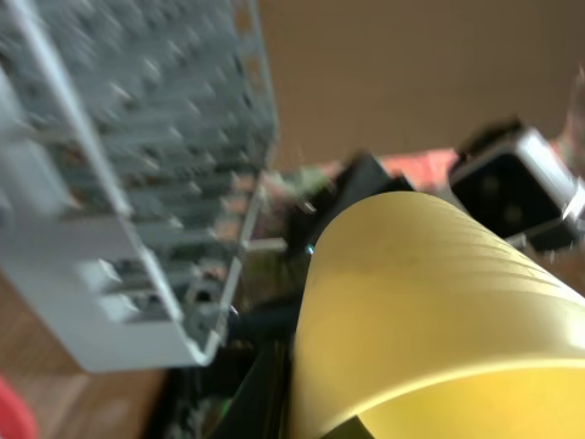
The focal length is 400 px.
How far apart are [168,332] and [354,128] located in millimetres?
665

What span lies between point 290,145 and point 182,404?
0.589 m

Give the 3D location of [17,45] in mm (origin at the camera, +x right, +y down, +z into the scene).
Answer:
(-124, -78, 177)

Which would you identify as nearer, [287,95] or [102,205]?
[102,205]

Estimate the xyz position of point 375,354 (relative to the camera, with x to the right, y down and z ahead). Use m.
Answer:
(0.014, 0.022, 0.065)

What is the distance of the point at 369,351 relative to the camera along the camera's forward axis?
66mm

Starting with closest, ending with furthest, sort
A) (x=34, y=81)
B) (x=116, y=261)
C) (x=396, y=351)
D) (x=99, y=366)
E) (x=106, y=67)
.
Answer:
(x=396, y=351) < (x=34, y=81) < (x=116, y=261) < (x=99, y=366) < (x=106, y=67)

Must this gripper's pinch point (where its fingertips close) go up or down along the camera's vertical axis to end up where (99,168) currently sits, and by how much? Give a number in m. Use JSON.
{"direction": "up", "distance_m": 0.061}

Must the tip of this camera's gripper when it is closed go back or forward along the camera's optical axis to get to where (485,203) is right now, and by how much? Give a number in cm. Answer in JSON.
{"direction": "forward", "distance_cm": 11.4}

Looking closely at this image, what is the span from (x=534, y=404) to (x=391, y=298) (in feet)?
0.178

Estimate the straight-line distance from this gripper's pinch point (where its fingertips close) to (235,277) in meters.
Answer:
0.332

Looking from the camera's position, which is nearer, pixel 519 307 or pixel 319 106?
pixel 519 307

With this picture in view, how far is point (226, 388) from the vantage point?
1.533ft

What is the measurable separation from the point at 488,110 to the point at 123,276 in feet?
2.698

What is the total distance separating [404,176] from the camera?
0.760 ft

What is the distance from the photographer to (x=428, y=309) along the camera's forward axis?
0.226 ft

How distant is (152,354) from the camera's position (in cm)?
31.6

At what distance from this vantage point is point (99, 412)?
0.339 metres

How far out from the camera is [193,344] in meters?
0.316

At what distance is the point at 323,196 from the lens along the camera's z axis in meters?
0.219

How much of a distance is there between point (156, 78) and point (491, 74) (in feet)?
2.188

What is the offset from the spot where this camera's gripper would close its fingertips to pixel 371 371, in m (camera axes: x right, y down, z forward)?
(0.013, -0.010, -0.033)

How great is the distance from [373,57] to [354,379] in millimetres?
796

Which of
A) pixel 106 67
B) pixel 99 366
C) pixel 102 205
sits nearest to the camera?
pixel 102 205

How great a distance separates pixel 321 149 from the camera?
0.885 m

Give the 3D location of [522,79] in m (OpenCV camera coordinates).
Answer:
(0.467, -0.284, 0.797)
